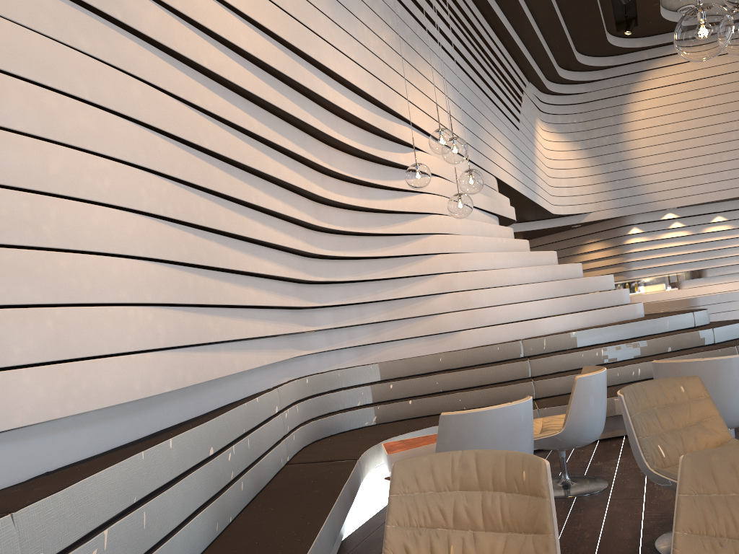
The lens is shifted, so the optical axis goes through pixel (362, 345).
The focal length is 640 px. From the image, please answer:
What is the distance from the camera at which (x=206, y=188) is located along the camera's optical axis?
3014 mm

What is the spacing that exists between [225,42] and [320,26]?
108cm

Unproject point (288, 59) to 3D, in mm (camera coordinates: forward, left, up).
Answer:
(3627, 421, 1633)

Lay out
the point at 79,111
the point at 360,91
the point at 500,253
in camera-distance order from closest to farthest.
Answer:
1. the point at 79,111
2. the point at 360,91
3. the point at 500,253

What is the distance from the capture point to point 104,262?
2.25 metres

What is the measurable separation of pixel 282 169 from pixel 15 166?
6.55 ft

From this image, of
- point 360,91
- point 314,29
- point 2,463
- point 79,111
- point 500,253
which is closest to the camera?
point 2,463

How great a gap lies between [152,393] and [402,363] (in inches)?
136

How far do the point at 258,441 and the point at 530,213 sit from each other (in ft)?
30.8

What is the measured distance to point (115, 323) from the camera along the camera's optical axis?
228cm

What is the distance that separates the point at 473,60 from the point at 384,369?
432cm

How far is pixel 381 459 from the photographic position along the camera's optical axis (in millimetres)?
4738

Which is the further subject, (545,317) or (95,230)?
(545,317)

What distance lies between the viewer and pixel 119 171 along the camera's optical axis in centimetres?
238

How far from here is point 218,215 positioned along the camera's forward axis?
312 centimetres

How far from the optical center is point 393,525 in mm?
2159

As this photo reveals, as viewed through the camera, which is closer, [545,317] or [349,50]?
[349,50]

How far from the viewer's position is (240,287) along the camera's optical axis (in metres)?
3.46

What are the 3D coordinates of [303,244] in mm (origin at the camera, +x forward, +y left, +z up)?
(4330, 399, 687)

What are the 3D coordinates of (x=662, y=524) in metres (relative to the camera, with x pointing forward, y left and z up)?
(3.32, -1.57, -0.93)

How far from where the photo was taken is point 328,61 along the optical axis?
13.2ft

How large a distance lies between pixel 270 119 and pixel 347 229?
1.41m

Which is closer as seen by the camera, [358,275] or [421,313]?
[358,275]
